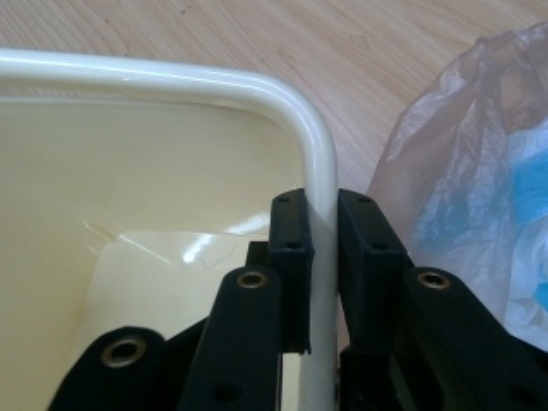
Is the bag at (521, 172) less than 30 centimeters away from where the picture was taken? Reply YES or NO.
YES

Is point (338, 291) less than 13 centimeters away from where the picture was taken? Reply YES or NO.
YES

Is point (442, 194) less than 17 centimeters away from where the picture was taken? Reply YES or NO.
YES

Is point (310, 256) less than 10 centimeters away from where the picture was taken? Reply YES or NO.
YES

